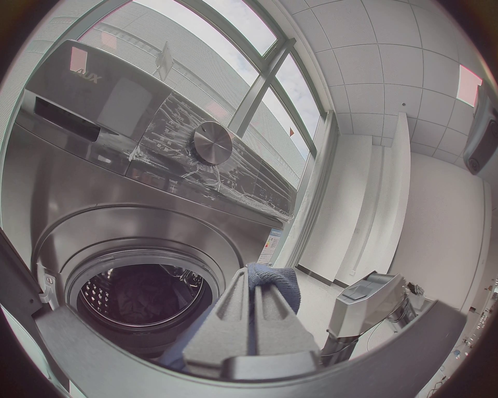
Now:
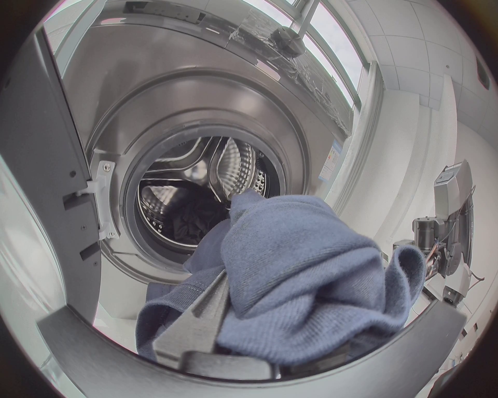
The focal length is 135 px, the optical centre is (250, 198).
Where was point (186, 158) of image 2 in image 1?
hidden
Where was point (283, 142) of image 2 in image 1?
[208, 251]
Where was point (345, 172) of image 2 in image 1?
[301, 218]
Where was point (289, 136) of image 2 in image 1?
[215, 244]
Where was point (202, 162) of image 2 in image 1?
hidden
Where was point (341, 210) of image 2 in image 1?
[299, 256]
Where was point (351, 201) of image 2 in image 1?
[310, 243]
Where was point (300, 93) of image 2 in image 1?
[225, 203]
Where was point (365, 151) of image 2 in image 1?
[320, 197]
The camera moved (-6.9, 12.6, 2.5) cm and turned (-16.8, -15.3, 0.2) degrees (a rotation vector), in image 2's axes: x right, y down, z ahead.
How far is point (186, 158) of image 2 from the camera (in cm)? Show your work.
Same point in image 1: hidden, so can't triangulate
Depth by eye ~ 41.0 cm
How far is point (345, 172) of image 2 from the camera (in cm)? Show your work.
Same point in image 1: (301, 218)
Lens distortion: too large to triangulate
Depth by eye ~ 154.3 cm
